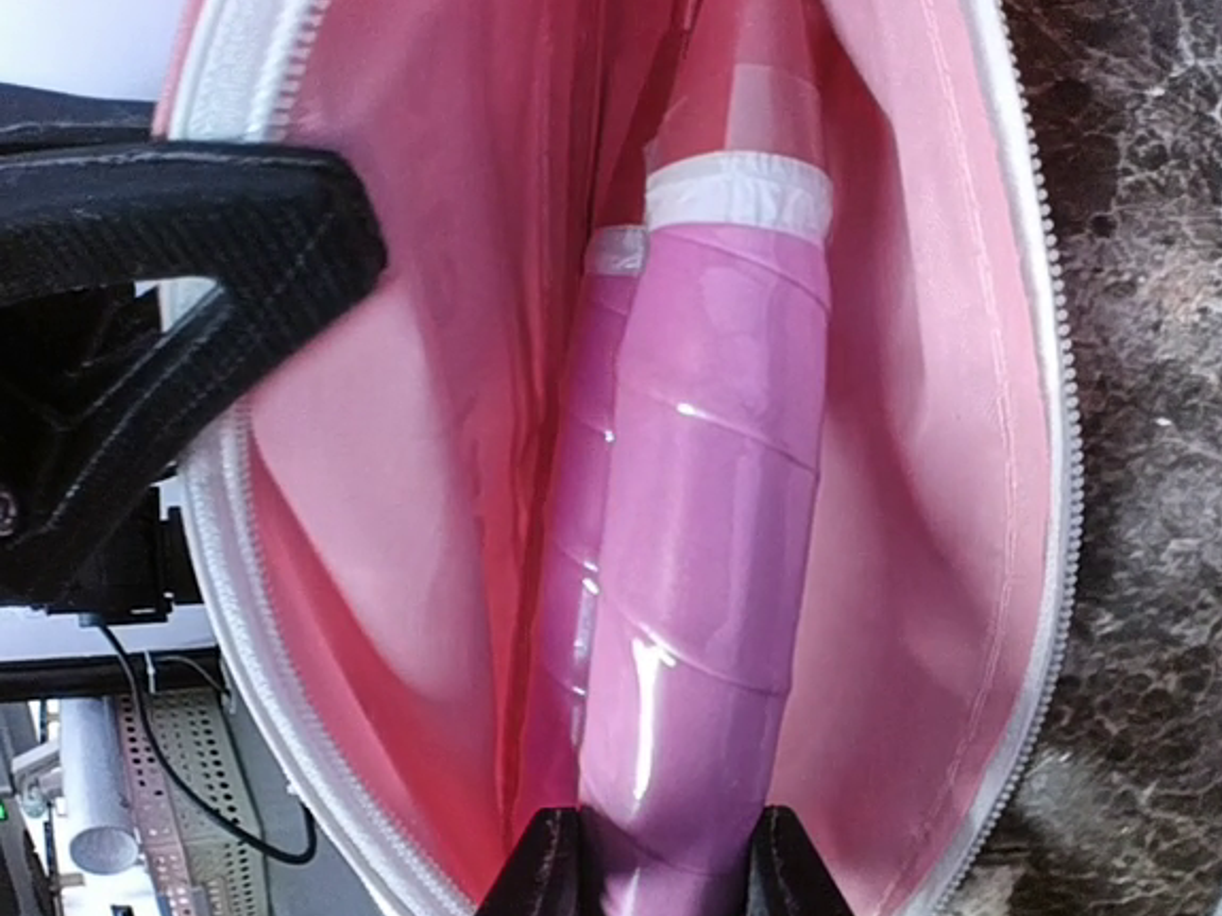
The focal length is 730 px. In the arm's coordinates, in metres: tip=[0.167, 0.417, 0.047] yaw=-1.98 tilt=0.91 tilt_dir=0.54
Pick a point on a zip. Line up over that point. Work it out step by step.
Zip: at (270, 43)
Where the gripper would land: (818, 766)
Offset right in the picture ~ 0.010 m, after correcting for the viewing angle (in raw pixels, the point is left of the landing spot)
Offset up in the picture ~ 0.088 m
Picture right, in the arm's axes = (cos(yaw), sin(yaw)) = (cos(-1.98), sin(-1.98)) = (-0.398, -0.917)
Picture up, in the arm's axes = (-sin(yaw), cos(yaw)) = (0.917, -0.398)
Move = offset right * picture right + offset up * picture up = 0.010 * (-0.398, -0.917) + 0.088 * (0.917, -0.398) = (0.077, -0.044) m
Goal = tip + move = (0.167, 0.417) + (0.077, -0.044) = (0.244, 0.373) m
Length of the move = sqrt(0.077**2 + (-0.044)**2) = 0.089 m
Lined up before the move (within 0.02 m)? 0.089 >= 0.02, so no
